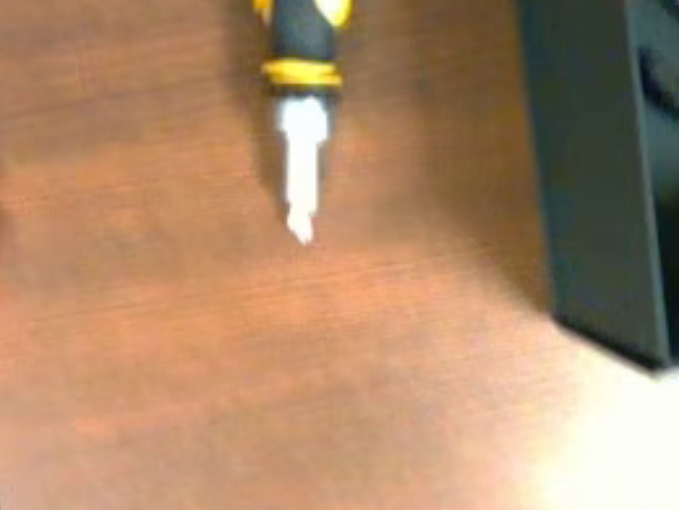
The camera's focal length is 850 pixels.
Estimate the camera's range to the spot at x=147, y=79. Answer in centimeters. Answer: 30.1cm from the camera.
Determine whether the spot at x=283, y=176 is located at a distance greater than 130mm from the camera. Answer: yep
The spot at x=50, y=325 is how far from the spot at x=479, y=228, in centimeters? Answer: roughly 15.9cm
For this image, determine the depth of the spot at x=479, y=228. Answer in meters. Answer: Looks like 0.323m.
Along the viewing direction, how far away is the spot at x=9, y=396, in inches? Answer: About 12.1in.
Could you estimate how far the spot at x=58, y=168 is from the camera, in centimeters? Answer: It's roughly 30.1cm from the lens.
